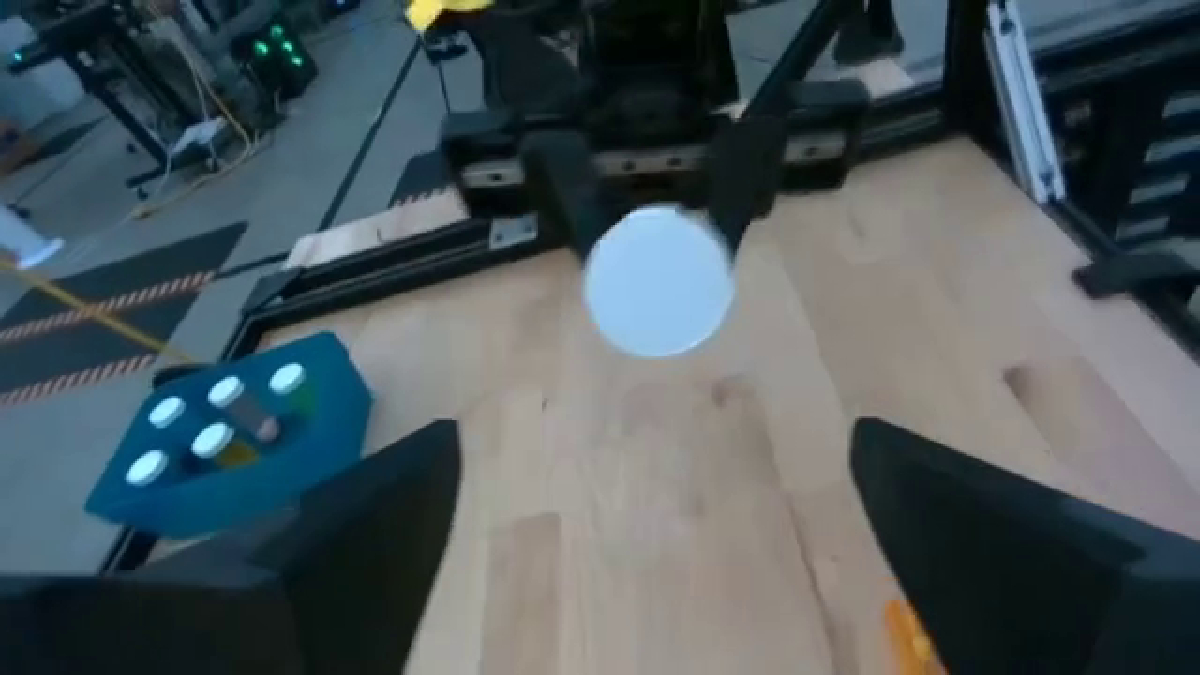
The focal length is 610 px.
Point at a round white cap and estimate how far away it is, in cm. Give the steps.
Position in the image: (660, 261)
Edge pixels: (605, 337), (714, 228)
Apparent size = sqrt((714 - 605)^2 + (337 - 228)^2) = 154 px
Actual size ≈ 4.6 cm
Depth = focal length * actual size / apparent size = 610 * 4.6 / 154 = 18.2 cm
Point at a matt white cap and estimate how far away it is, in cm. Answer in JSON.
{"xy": [164, 413], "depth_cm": 49.0}
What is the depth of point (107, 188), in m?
3.976
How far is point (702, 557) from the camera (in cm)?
34.1
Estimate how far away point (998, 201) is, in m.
0.456
